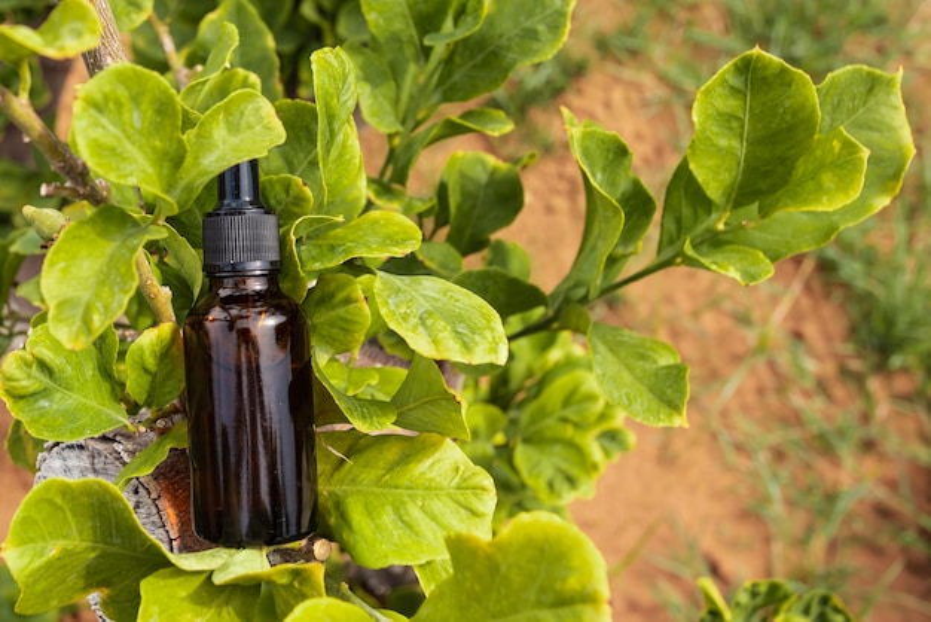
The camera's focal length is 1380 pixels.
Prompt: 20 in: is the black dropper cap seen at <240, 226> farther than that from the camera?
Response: no

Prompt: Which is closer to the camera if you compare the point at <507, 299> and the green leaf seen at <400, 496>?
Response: Going with the green leaf seen at <400, 496>.

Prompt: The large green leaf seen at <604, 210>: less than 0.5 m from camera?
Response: yes

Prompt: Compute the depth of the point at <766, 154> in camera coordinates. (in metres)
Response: Looks like 0.395 m.

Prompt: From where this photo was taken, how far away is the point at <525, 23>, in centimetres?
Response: 43.6 cm or so.

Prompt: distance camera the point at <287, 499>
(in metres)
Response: 0.356 m.

